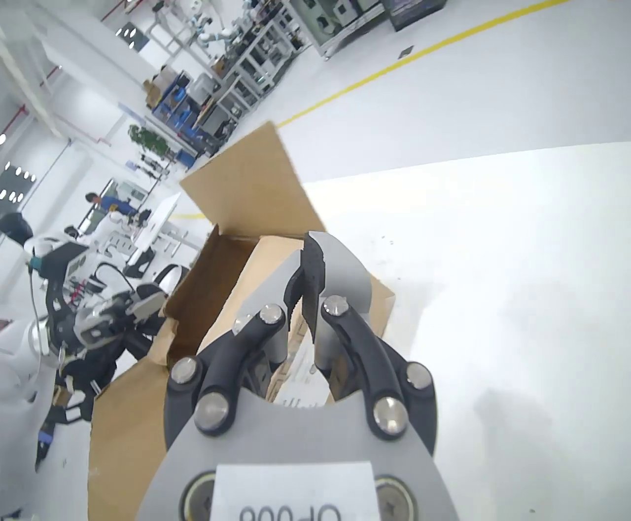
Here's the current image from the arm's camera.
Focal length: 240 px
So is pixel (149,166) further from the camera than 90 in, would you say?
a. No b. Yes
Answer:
b
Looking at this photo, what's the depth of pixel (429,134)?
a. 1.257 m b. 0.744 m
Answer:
a
